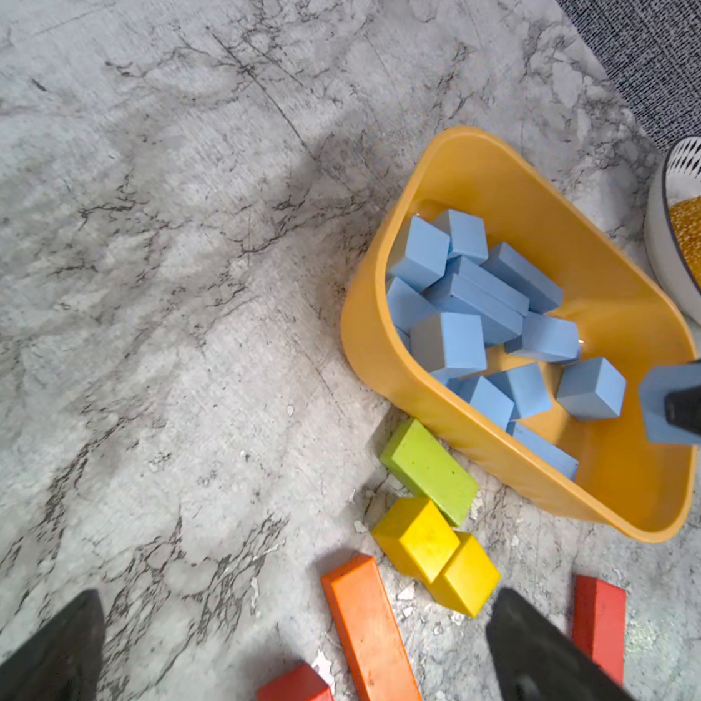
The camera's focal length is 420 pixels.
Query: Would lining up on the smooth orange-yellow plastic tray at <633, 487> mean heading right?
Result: yes
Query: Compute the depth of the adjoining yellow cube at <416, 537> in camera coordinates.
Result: approx. 21.6 cm
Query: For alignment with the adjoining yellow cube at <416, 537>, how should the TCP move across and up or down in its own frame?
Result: 6.5 cm right, 8.1 cm down
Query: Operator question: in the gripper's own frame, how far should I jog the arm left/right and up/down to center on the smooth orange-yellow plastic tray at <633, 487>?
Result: 21.8 cm right, 9.5 cm down
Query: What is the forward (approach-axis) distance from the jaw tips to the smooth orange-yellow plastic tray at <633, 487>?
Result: approx. 14.5 cm
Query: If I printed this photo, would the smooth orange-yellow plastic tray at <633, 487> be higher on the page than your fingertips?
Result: yes
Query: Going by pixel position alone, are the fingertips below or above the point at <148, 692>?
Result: above
